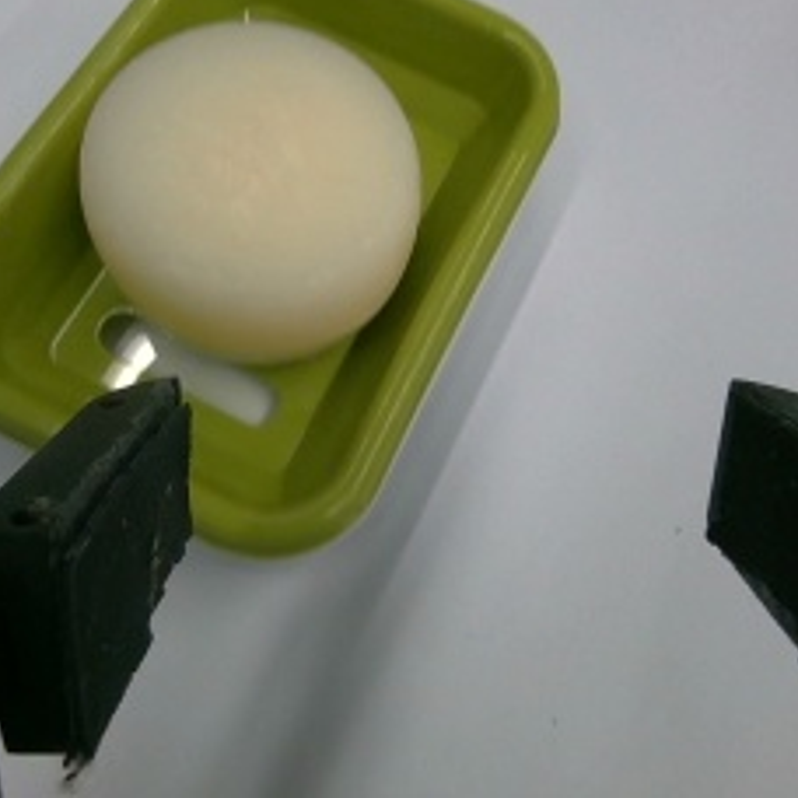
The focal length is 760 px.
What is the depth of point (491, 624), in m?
0.165
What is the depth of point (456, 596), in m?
0.166
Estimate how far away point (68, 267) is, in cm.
16.3
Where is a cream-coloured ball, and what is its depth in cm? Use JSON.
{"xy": [246, 145], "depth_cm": 14.3}
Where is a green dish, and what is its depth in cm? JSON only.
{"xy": [15, 299], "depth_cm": 15.4}
